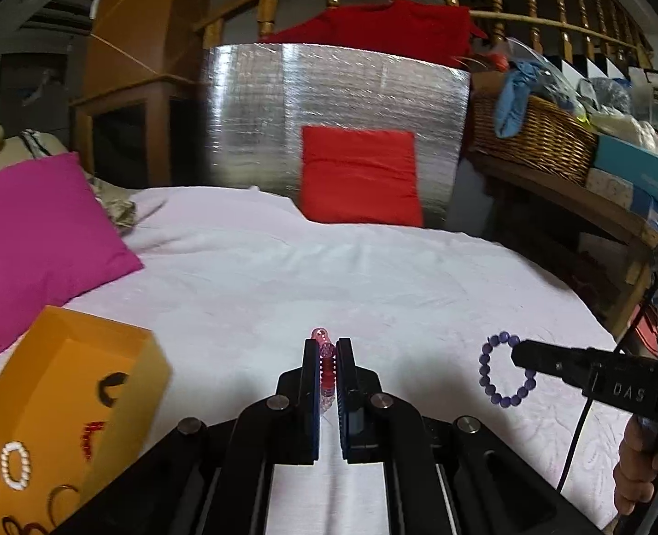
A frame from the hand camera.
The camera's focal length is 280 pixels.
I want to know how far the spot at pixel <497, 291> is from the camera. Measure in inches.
18.5
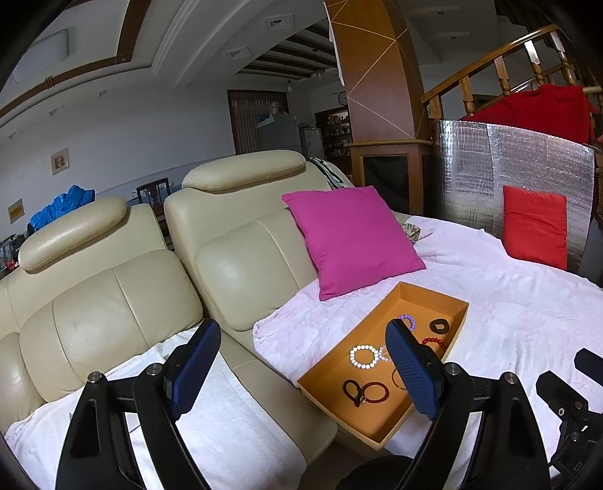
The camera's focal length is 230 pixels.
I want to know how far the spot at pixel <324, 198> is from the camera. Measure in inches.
29.1
